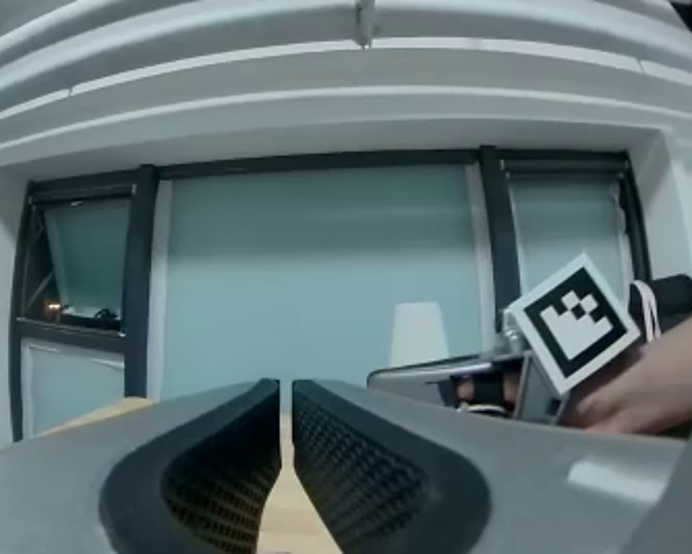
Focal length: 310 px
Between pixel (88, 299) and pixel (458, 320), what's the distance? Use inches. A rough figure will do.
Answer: around 83 inches
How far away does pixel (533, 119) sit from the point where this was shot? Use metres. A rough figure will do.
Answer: around 1.14 metres
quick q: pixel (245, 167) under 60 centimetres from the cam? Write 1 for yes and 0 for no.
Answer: 0
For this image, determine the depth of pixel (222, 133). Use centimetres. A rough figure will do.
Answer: around 110 centimetres
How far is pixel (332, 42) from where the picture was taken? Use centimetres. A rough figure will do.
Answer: around 96 centimetres
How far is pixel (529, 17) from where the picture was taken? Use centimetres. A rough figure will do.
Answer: around 81 centimetres
